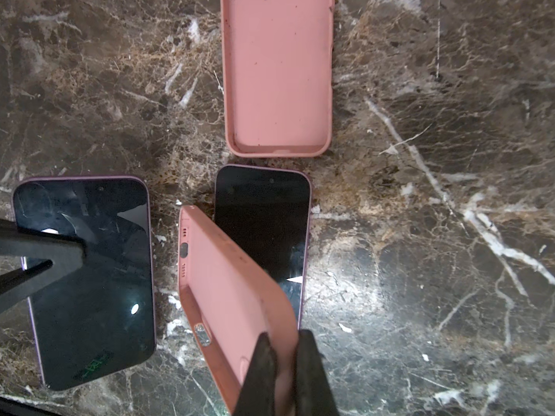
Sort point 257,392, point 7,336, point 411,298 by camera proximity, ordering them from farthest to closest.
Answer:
point 7,336
point 411,298
point 257,392

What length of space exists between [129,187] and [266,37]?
0.441 feet

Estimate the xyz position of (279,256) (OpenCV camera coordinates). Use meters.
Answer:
(0.002, 0.033, 0.189)

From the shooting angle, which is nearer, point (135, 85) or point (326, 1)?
point (326, 1)

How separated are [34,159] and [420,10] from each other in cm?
32.6

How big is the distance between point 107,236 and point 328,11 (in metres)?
0.203

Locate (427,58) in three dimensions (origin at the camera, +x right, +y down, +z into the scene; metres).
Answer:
(0.093, -0.087, 0.153)

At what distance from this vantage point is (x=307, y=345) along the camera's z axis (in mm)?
83

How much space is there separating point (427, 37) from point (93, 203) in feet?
0.766

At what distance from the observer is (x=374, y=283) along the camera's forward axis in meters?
0.184

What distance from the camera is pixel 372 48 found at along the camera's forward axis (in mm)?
159

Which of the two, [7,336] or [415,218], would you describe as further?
[7,336]

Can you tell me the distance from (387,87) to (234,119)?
0.346ft

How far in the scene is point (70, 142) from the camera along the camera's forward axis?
227 millimetres

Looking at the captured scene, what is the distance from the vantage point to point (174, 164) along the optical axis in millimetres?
206

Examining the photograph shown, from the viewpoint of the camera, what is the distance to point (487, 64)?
146 millimetres

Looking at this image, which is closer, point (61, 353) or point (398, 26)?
point (398, 26)

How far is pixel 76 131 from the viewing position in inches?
8.80

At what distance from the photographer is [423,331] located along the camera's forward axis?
0.594ft

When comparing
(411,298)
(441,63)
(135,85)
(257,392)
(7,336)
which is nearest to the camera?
(257,392)

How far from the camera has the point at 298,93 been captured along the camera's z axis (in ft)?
0.566

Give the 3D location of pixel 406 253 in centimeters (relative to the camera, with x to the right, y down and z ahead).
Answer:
(8.8, 2.9, 17.5)

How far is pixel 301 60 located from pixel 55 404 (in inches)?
15.45
